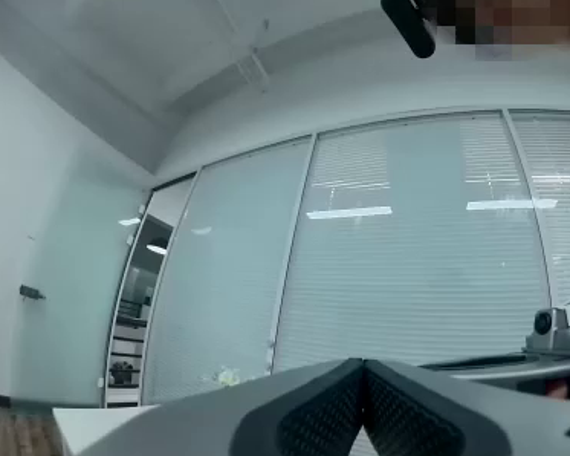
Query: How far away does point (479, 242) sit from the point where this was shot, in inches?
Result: 25.8 in
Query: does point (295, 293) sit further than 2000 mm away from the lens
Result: nope
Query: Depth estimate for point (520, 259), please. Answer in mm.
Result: 536 mm
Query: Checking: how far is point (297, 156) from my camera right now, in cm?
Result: 143.4 cm
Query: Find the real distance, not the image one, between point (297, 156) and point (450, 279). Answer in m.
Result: 1.117 m
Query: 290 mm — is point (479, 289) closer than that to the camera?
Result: nope
